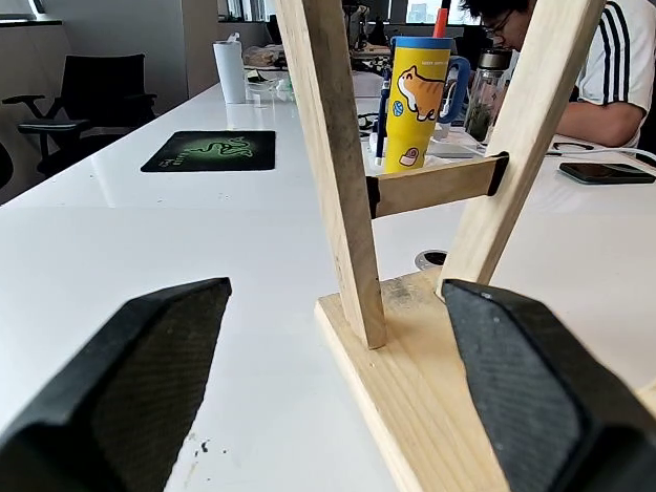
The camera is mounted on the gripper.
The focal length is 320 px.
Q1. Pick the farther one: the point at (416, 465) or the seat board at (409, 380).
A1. The seat board at (409, 380).

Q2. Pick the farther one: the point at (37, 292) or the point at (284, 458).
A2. The point at (37, 292).

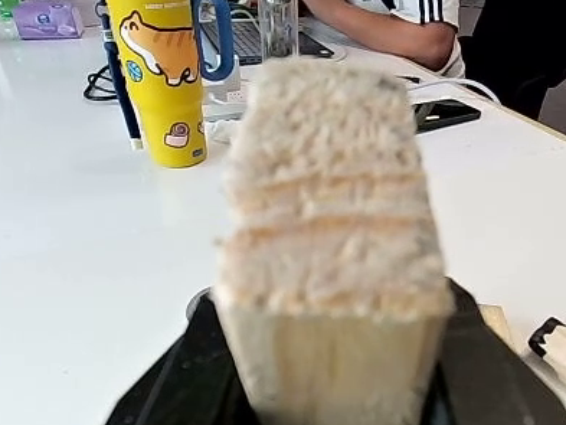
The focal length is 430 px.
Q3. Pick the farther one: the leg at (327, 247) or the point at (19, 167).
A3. The point at (19, 167).

